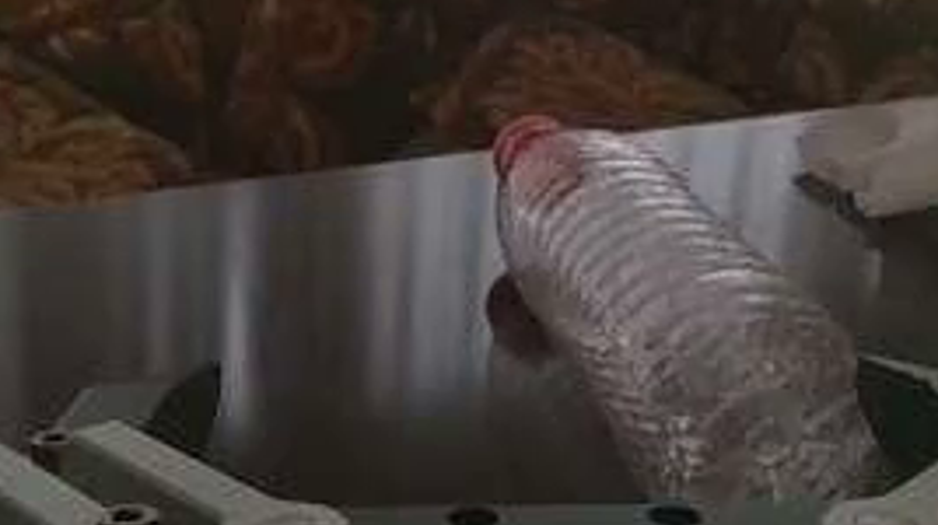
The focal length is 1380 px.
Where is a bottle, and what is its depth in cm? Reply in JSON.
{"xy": [719, 369], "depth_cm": 32.8}
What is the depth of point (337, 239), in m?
0.507
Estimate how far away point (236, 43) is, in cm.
161.3
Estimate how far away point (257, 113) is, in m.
1.576
